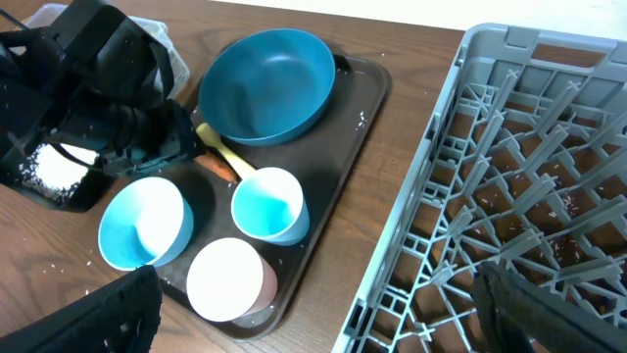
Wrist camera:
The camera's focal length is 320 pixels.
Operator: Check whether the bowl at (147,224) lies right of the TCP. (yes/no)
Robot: no
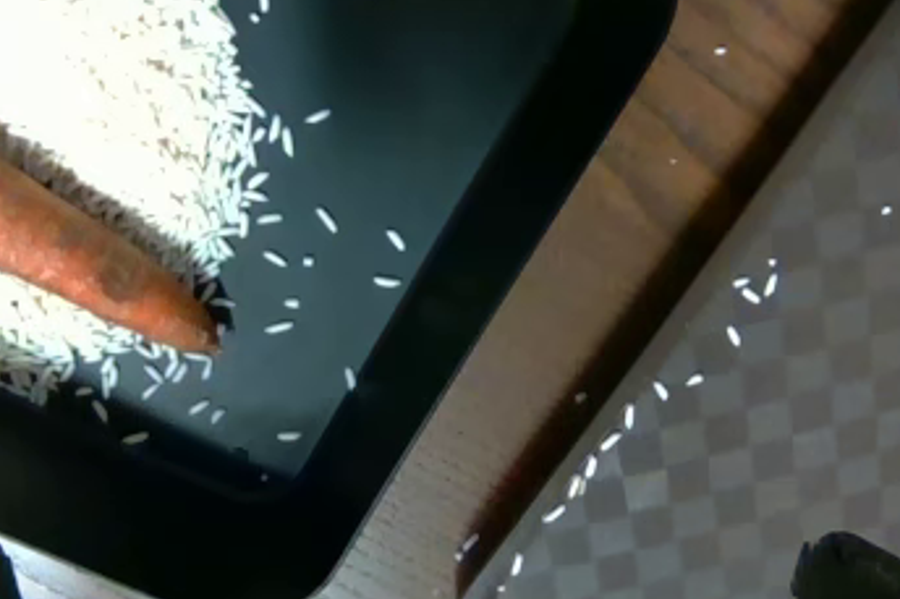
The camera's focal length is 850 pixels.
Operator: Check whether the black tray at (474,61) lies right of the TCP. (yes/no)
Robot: yes
